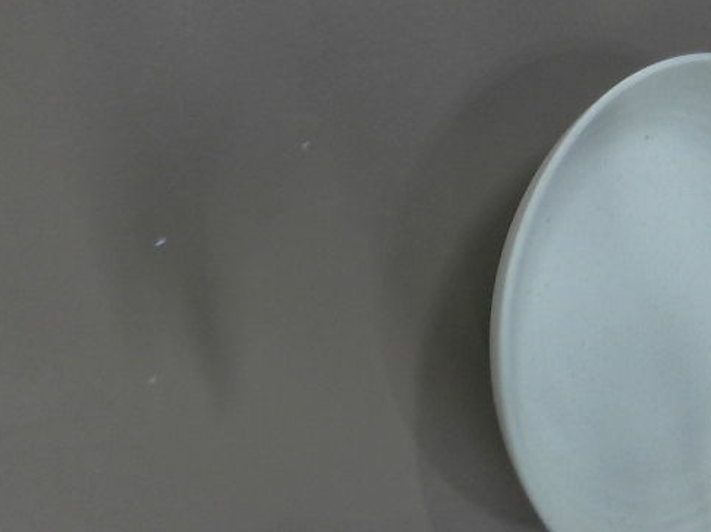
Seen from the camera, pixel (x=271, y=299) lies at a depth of 213 mm.
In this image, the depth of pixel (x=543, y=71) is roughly 256 mm.
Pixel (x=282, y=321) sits 215 mm from the camera.
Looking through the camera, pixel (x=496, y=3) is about 245 mm away.
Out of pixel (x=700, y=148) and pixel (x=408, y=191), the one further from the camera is pixel (x=700, y=148).
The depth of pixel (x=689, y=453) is 295 mm.
